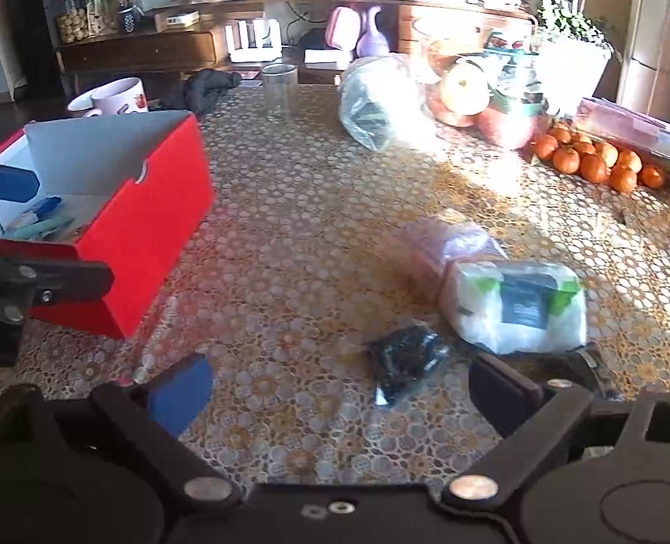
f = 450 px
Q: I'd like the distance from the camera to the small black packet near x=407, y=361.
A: The small black packet near x=407, y=361 is at a depth of 29.9 cm.
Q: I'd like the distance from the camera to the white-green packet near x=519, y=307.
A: The white-green packet near x=519, y=307 is at a depth of 31.6 cm.
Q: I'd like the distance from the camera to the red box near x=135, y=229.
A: The red box near x=135, y=229 is at a depth of 34.7 cm.
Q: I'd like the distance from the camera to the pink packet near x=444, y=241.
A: The pink packet near x=444, y=241 is at a depth of 35.2 cm.
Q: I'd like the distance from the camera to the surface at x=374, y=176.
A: The surface at x=374, y=176 is at a depth of 51.2 cm.
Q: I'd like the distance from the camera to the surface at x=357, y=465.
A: The surface at x=357, y=465 is at a depth of 26.7 cm.
